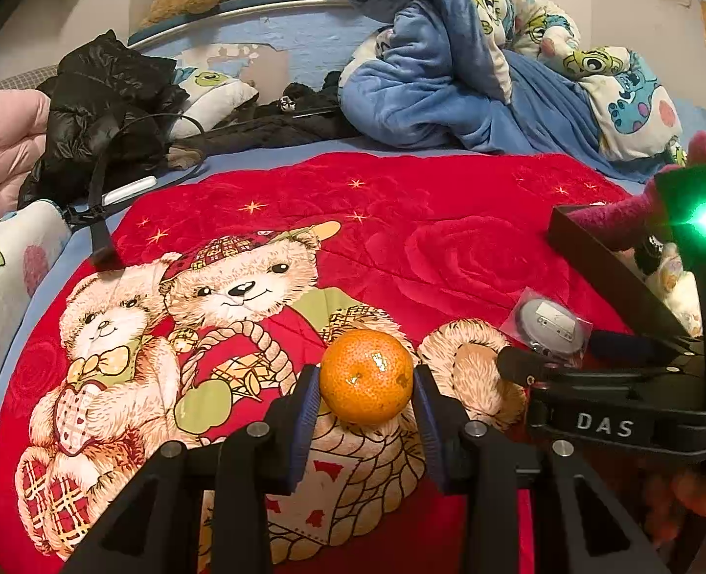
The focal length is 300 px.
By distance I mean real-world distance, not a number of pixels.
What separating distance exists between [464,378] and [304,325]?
0.103 meters

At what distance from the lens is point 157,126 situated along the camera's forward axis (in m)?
0.517

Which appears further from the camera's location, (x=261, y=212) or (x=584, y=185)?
(x=584, y=185)

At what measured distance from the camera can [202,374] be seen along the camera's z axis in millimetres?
154

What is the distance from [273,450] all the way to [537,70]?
3.037ft

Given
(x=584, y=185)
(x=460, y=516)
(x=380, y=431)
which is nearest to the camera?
(x=460, y=516)

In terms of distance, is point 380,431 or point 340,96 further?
point 340,96

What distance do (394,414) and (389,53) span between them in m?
0.705

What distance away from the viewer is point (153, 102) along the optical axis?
1.855ft

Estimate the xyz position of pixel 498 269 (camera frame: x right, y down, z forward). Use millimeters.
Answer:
(124, -16, 234)

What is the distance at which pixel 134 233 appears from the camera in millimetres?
302

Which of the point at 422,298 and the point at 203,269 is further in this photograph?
the point at 203,269

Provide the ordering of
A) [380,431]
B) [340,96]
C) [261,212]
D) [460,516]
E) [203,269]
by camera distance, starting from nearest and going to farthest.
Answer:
[460,516] < [380,431] < [203,269] < [261,212] < [340,96]

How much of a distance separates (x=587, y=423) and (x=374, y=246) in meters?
0.216

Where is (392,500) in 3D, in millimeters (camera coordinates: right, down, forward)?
(16, 90, 103)

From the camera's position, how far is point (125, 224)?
33.0cm

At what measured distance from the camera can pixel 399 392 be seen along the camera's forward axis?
0.109m

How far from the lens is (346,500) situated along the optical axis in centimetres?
10.3

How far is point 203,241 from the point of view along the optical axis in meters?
0.273

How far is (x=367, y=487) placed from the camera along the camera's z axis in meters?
0.109

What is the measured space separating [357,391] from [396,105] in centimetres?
56.3

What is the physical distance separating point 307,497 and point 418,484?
0.158 ft

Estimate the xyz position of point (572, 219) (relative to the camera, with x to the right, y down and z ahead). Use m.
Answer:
(0.211, -0.067, 0.227)
